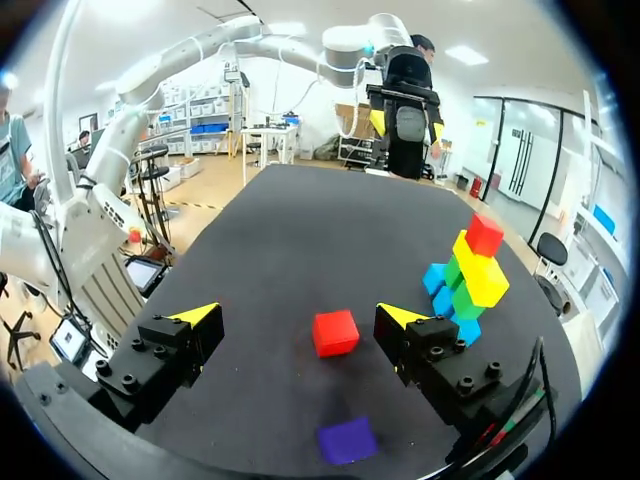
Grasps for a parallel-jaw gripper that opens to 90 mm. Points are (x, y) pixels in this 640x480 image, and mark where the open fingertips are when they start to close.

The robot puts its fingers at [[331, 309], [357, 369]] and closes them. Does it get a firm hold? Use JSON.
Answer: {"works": true}

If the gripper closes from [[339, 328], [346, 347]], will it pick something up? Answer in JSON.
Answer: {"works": false, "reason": "too_narrow"}

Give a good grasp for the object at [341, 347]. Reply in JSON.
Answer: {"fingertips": [[293, 332], [368, 349]]}

